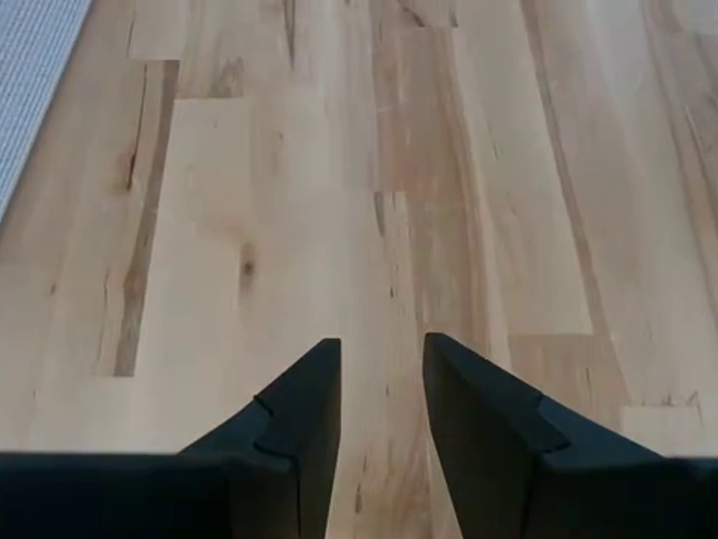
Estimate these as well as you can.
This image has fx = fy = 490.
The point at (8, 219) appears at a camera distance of 10.1 in.
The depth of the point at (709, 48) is 13.1 in.
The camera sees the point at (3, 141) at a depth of 10.0 in.
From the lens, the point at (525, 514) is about 2.4 in away.
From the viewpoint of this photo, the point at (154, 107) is 11.5 in away.
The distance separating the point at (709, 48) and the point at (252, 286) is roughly 13.5 in.
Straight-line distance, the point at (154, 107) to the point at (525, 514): 11.9 in.
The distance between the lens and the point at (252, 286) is 9.8 in.
